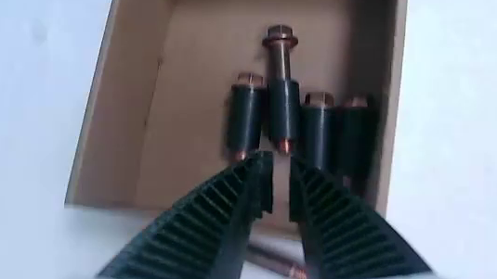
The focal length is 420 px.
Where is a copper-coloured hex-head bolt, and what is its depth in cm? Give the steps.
Location: (279, 41)
Endpoints: (272, 77), (283, 25)
Apparent size = sqrt((283 - 272)^2 + (77 - 25)^2) = 53 px
Physical size ≈ 3.0 cm
Distance = focal length * physical size / apparent size = 420 * 3.0 / 53 = 23.8 cm
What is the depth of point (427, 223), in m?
0.21
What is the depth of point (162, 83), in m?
0.26
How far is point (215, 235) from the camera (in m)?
0.10
